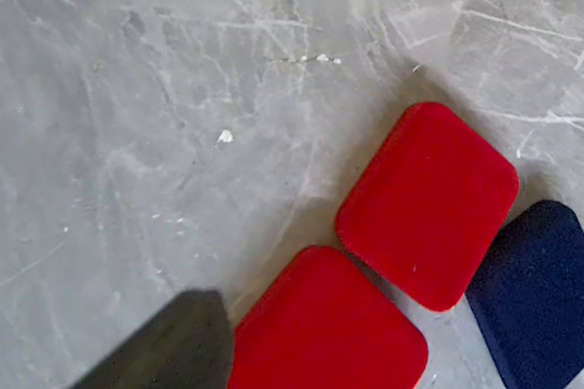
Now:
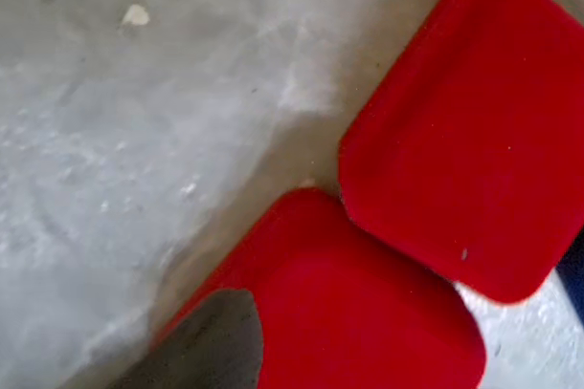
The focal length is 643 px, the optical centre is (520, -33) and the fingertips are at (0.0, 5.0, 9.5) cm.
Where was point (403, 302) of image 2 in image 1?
[374, 312]
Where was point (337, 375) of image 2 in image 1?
[336, 355]
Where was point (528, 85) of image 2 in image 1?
[447, 164]
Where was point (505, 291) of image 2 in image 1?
[438, 301]
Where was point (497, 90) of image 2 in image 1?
[429, 167]
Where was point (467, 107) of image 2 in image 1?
[413, 177]
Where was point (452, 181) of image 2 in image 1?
[405, 222]
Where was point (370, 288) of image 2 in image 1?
[357, 292]
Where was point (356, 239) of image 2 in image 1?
[345, 268]
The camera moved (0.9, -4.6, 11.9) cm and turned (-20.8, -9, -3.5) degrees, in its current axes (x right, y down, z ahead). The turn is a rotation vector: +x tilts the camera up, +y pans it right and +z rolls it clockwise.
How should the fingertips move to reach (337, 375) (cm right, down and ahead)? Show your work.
In image 1: (336, 355)
Lens distortion: small
With the camera's turn undone = (336, 355) rotated by (20.8, 9, 3.5) degrees = (445, 70)
Disparity in y = 70 - 375 = -305 px
Pixels from centre = 70 - (-33) = 103 px
Depth = (focal length * move down - pixels from centre * move ahead) / disparity = (643 * (-4.6) - 103 * 11.9) / (-305) = (-2957.8 - 1225.7) / (-305) = -4183.5 / (-305) = 13.7 cm
Right of the camera: about -3.9 cm
Down from the camera: about 8.2 cm
From the fingertips = (right, down, depth) - fingertips = (-3.9, 8.2, 13.7) - (0.0, 5.0, 9.5) = (-3.9, 3.2, 4.2) cm
Between the fingers? no
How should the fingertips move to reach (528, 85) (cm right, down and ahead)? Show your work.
In image 1: (447, 164)
Lens distortion: small, but non-square pixels can throw off triangulation
Estimated depth: about 13.9 cm
Right of the camera: about 0.2 cm
Down from the camera: about 2.4 cm
From the fingertips = (right, down, depth) - fingertips = (0.2, 2.4, 13.9) - (0.0, 5.0, 9.5) = (0.2, -2.6, 4.4) cm
Between the fingers? no
